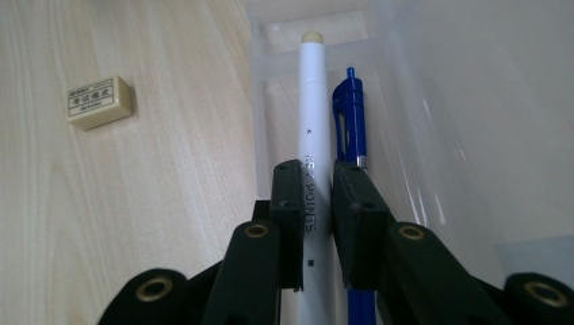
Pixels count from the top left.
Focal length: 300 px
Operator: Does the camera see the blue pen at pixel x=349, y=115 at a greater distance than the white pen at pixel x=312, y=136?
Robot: yes
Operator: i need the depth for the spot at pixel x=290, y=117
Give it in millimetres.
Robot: 162
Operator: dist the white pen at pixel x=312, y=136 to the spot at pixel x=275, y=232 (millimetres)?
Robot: 37
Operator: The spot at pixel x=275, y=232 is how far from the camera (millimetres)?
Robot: 66
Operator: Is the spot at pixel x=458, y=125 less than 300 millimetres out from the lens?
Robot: yes
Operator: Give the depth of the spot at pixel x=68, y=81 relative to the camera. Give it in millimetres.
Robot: 190
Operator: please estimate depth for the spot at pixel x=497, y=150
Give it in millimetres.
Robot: 143
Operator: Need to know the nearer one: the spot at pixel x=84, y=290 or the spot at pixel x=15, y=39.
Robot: spot at pixel x=84, y=290
